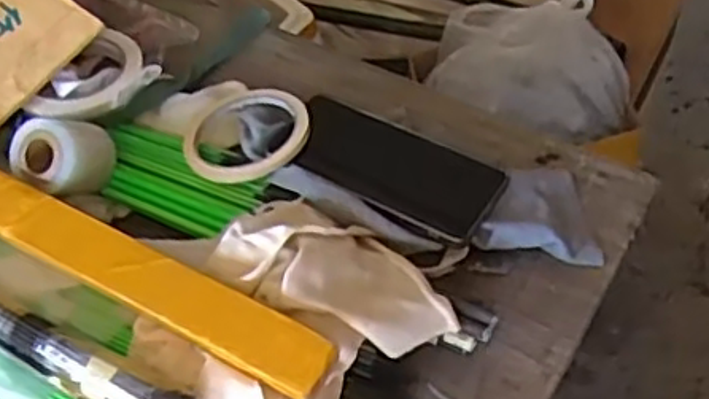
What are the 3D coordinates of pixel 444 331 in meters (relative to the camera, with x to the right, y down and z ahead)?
(0.054, 0.079, 0.534)

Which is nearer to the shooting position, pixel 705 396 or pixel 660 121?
pixel 705 396

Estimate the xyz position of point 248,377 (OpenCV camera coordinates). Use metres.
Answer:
(-0.059, 0.100, 0.497)

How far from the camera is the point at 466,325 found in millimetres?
541

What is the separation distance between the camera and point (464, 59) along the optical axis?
39.89 inches

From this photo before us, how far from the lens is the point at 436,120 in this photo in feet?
2.208

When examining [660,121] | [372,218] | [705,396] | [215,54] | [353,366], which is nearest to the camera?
[353,366]

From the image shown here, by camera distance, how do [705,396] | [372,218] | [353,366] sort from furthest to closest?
[705,396]
[372,218]
[353,366]

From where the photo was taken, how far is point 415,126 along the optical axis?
657 mm

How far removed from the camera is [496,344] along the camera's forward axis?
56.7 cm

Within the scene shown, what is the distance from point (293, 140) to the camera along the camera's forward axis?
0.615m

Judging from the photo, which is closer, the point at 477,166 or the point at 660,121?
the point at 477,166

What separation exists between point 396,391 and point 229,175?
0.196 m

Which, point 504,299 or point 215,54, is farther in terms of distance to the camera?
point 215,54

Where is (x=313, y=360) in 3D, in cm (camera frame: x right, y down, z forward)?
(-2.2, 8.8, 48.6)

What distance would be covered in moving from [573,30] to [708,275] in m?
0.771

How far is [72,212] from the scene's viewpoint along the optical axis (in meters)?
0.560

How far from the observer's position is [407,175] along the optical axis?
608 millimetres

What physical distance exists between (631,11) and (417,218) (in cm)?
93.3

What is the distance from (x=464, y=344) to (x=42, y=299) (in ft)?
0.902

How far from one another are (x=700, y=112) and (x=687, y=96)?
4.0 centimetres

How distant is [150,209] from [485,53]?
508 mm

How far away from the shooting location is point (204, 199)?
625 millimetres
